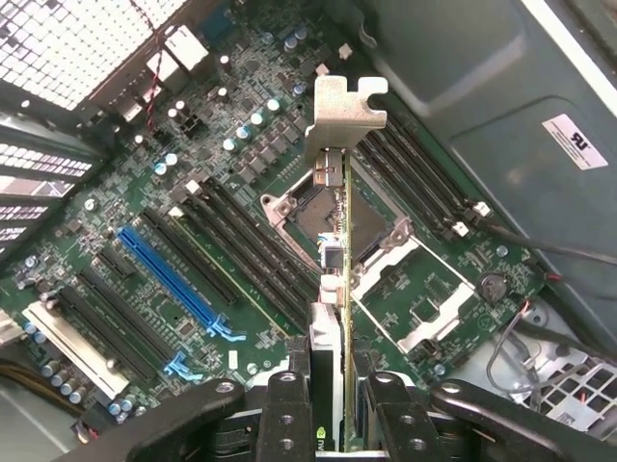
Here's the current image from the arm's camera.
From where the camera stands, is the spot at pixel (189, 413) or the spot at pixel (98, 383) closer? Return JSON.

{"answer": "spot at pixel (189, 413)"}

In this picture, how far from the camera is the spot at pixel (210, 54), in centimeters? Return JSON.

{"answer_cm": 23.8}

Check: the spot at pixel (313, 25) nearer than 38 centimeters to camera? Return JSON.

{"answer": true}

